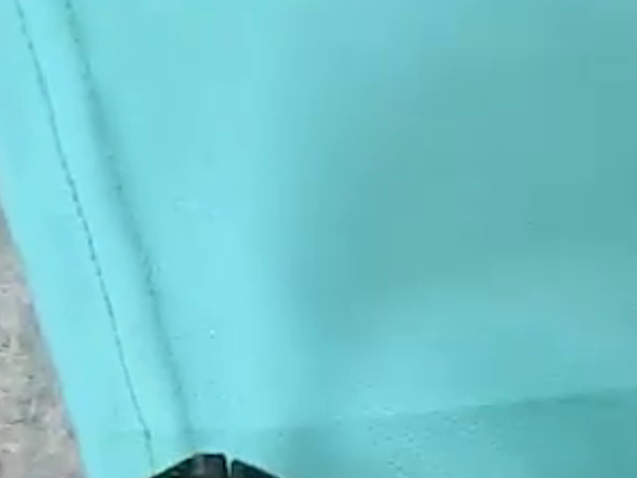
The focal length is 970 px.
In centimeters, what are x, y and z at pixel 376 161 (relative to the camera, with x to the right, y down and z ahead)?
(0.9, -1.2, 15.2)

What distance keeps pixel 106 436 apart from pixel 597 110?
0.316ft

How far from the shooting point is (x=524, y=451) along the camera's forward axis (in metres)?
0.170

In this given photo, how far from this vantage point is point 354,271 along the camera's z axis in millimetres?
158

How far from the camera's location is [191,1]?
0.143 metres

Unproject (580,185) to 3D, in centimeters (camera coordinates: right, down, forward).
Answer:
(4.0, -0.8, 15.5)

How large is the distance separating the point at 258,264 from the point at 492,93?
44 millimetres

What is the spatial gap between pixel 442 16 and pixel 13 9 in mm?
62

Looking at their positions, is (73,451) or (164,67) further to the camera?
(73,451)

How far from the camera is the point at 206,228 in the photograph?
6.08 inches

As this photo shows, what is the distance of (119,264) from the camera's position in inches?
6.14

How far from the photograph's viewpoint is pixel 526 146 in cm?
15.2

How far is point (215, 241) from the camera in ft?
0.510

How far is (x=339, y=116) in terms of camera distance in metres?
0.149

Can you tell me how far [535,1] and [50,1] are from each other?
7.0cm

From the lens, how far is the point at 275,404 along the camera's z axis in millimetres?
166

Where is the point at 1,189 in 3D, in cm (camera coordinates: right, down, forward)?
(-4.9, -0.8, 15.1)

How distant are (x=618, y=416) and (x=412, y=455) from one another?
0.117 ft

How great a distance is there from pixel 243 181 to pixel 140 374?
0.038m
